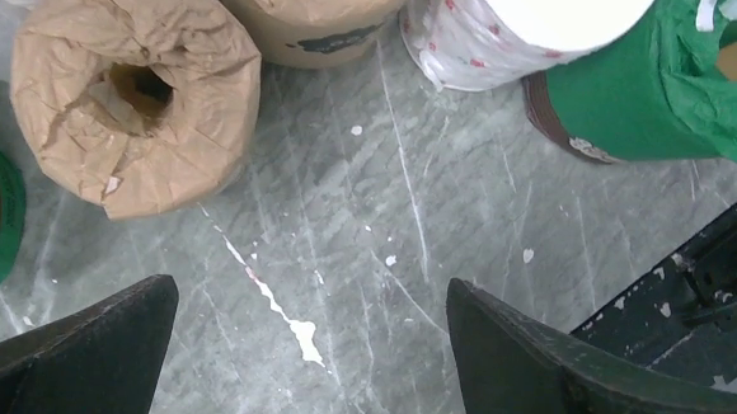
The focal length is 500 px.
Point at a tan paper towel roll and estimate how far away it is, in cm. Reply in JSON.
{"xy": [150, 131], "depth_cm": 21.8}
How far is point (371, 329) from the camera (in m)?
0.360
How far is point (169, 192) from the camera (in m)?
0.217
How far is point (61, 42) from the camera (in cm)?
19.7
